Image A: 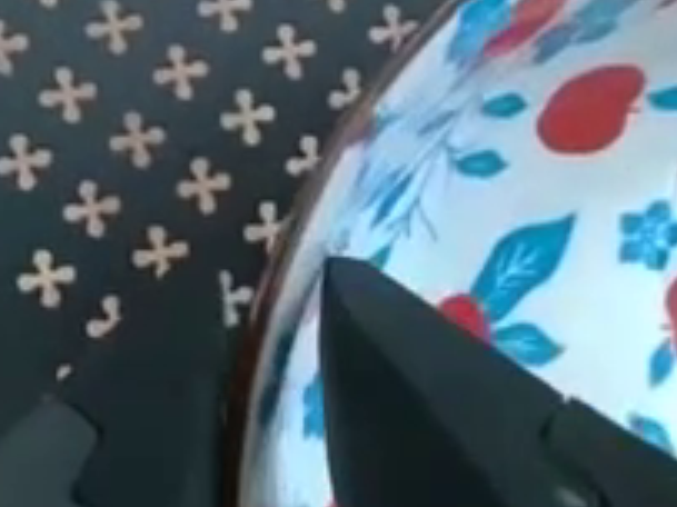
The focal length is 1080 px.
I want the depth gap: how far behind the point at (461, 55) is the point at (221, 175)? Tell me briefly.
1.2 inches more distance.
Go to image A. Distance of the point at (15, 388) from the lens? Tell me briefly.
5.7 inches from the camera.
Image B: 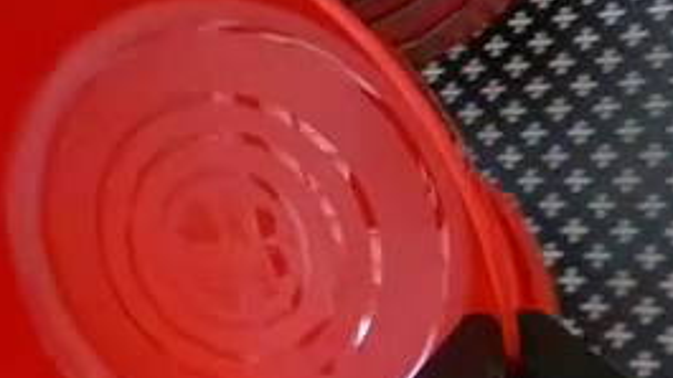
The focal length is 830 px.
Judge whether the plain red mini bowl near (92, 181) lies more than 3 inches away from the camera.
yes
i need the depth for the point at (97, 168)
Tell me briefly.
Close to 6.2 inches.
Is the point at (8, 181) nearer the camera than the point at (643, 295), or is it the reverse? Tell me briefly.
The point at (8, 181) is closer.
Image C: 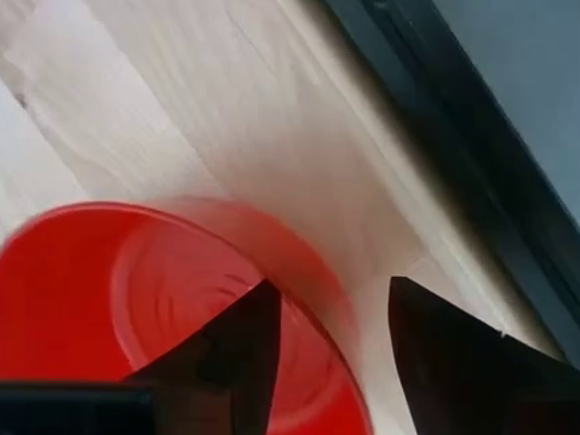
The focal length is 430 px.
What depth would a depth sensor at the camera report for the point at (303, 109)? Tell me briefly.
Approximately 5.0 inches.
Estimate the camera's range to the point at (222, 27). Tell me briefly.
The point at (222, 27) sits about 4.9 inches away.
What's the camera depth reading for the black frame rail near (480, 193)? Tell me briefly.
Looks like 4.6 inches.
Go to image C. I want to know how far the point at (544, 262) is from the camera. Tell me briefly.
Looks like 4.7 inches.
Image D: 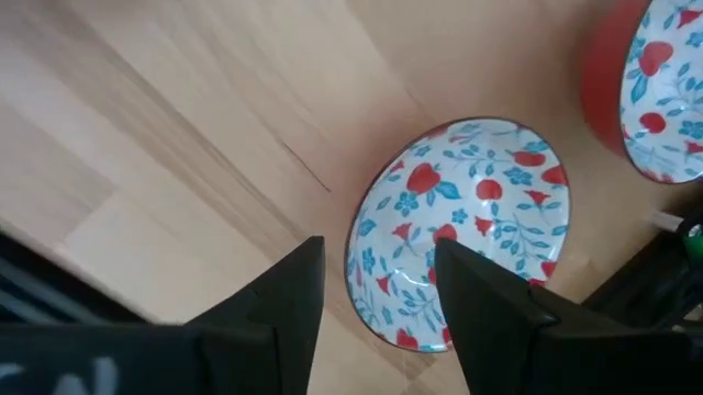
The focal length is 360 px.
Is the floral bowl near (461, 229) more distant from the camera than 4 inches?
yes
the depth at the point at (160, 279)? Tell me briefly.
It's 7.5 inches away.
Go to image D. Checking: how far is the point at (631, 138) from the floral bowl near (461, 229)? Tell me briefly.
Somewhere around 4.9 inches.
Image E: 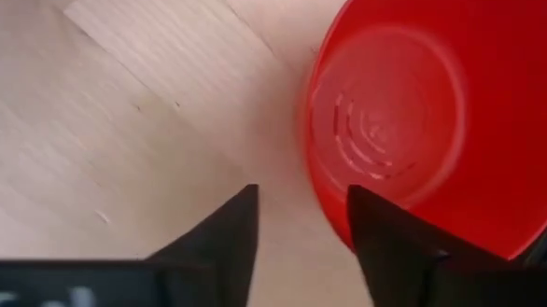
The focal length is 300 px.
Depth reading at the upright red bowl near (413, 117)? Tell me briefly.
Somewhere near 6.0 inches.
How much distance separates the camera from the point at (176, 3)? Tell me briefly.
Somewhere near 5.4 inches.
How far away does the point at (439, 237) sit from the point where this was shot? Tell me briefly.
Looks like 2.7 inches.
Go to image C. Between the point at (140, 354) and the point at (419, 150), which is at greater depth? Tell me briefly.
The point at (140, 354) sits farther back.
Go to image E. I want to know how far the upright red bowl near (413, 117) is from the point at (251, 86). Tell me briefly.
Somewhere around 3.3 inches.
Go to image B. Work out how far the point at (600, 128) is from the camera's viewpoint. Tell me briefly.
It's roughly 10.2 inches from the lens.
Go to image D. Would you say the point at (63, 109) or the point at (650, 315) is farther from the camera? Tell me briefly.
It's the point at (650, 315).
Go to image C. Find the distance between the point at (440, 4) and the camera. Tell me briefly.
Close to 4.1 inches.
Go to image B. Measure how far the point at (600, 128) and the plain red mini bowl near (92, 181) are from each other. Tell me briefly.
6.5 inches
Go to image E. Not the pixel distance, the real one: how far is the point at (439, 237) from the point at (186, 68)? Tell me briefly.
Roughly 4.8 inches in a straight line.
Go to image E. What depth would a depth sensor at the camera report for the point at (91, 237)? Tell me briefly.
Somewhere near 5.4 inches.
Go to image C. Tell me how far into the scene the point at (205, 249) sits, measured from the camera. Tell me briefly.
Estimated at 5.6 inches.
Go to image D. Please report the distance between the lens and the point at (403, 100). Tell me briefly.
That's 7.8 inches.
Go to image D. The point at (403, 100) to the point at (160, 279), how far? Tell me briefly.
Roughly 6.4 inches in a straight line.
